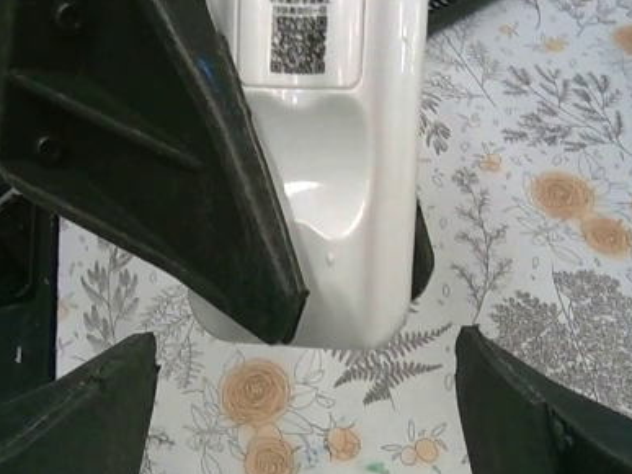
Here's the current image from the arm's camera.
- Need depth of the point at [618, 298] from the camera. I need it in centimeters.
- Approx. 37.6 centimeters.
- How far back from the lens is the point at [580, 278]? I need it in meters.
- Approx. 0.385 meters.
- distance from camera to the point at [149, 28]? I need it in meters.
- Approx. 0.131 meters.
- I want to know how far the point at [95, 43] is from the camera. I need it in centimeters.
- Approx. 14.1 centimeters.
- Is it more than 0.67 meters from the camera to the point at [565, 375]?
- No.
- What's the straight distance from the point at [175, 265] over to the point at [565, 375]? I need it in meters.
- Approx. 0.282 meters.
